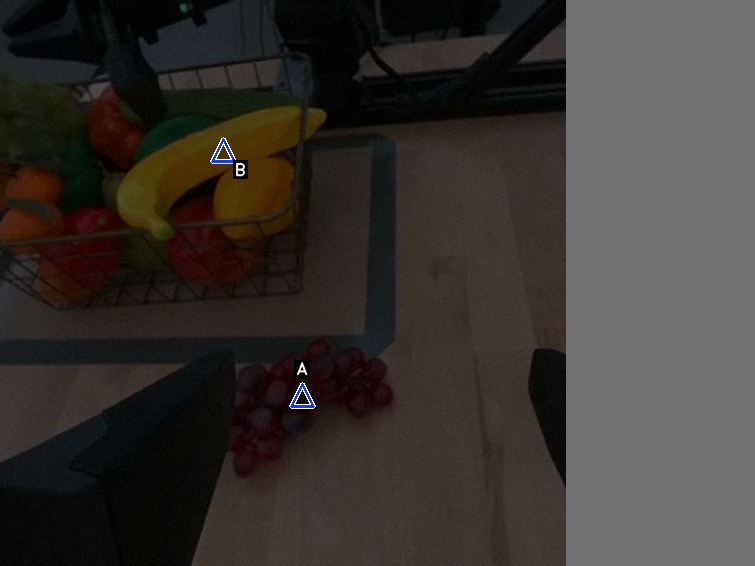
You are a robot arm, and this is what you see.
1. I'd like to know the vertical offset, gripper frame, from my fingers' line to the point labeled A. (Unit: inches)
The point labeled A is 5.1 in down.
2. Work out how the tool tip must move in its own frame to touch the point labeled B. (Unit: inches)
About 3.8 in to the left, 0.9 in up and 11.9 in forward.
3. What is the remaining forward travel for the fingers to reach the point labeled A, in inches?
Around 7.9 in to go.
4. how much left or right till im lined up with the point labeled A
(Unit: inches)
1.3 in to the left, approximately.
